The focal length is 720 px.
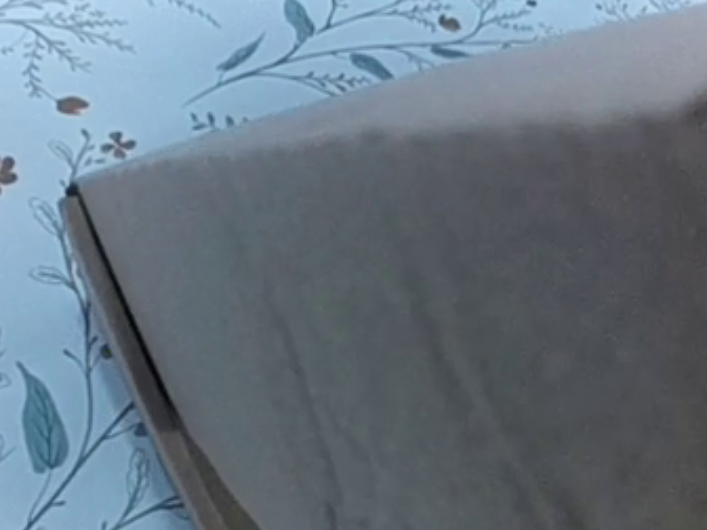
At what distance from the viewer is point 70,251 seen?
227mm

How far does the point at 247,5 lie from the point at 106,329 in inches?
6.19

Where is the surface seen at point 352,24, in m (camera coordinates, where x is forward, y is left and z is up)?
(0.308, 0.001, 0.107)

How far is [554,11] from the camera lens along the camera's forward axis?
1.162 ft

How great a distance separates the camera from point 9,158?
23.6cm

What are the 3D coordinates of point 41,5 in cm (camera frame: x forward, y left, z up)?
(27.0, 13.0, 11.1)

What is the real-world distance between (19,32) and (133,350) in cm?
14.6

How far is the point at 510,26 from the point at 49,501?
290mm

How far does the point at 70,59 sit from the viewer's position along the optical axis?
26.1 centimetres

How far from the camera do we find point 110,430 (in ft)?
0.674

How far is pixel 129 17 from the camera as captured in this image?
0.278 metres

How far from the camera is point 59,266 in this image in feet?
0.735

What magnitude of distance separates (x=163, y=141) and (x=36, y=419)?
0.109m

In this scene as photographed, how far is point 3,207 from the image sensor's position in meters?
0.228

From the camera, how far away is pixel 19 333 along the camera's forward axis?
0.211 meters

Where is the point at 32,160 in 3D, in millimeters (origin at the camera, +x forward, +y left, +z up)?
(238, 114, 39)
